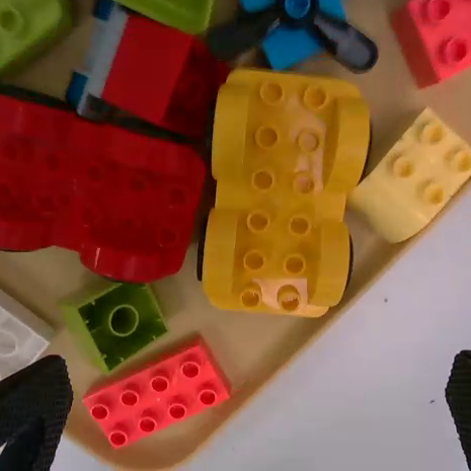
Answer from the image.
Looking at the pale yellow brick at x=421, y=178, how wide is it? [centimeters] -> Something like 3.0 cm.
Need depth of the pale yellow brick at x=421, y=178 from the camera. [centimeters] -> I'd estimate 15.3 cm.
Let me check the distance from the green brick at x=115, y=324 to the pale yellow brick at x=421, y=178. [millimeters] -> Best guess: 140 mm.
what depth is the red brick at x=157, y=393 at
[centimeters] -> Around 18.3 cm.
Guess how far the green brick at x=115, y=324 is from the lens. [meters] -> The camera is 0.171 m from the green brick at x=115, y=324.
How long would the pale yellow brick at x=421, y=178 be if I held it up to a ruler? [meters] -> Best guess, 0.048 m.
